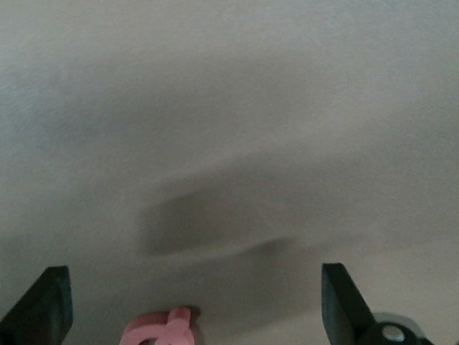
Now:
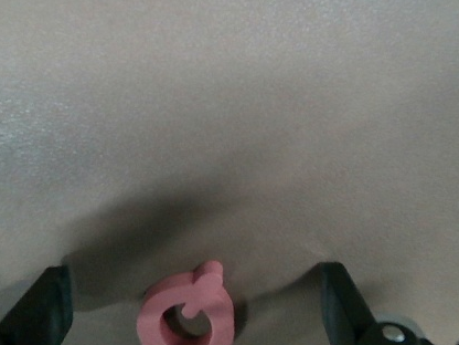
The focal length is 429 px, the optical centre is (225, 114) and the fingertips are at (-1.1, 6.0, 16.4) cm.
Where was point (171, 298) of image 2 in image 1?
[147, 332]
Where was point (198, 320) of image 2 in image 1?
out of view
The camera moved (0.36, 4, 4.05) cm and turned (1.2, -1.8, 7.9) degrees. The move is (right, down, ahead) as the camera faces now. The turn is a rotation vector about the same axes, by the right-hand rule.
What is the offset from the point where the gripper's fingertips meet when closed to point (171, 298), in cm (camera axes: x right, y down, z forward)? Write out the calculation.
Same point in image 1: (147, 332)
Lens distortion: small
With the camera's turn undone = (147, 332) rotated by (-1.2, 1.8, -7.9) degrees = (191, 350)
Parallax in y = 350 - 298 = 52 px
Pixels from centre = 350 - 114 = 236 px
Depth = (focal length · move down - pixels from centre · move ahead) / parallax = (429 · 4 - 236 · 4.05) / 52 = (1716 - 955.8) / 52 = 760.2 / 52 = 14.6 cm
Right of the camera = (x - centre x) · depth / focal length = (171 - 225) · 14.6 / 429 = -1.8 cm
Down from the camera = (y - centre y) · depth / focal length = (298 - 114) · 14.6 / 429 = 6.3 cm
Offset = (right, down, depth) - fingertips = (-1.8, 6.3, 14.6) - (-1.1, 6.0, 16.4) = (-0.7, 0.3, -1.8) cm
Between the fingers? yes
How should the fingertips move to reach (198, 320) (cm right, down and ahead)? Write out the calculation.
Same point in image 1: out of view, so can't triangulate
Estimated depth ≈ 14.7 cm
Right of the camera = (x - centre x) · depth / focal length = (198 - 225) · 14.7 / 429 = -0.9 cm
Down from the camera = (y - centre y) · depth / focal length = (320 - 114) · 14.7 / 429 = 7.1 cm
Offset = (right, down, depth) - fingertips = (-0.9, 7.1, 14.7) - (-1.1, 6.0, 16.4) = (0.2, 1.1, -1.7) cm
Between the fingers? yes
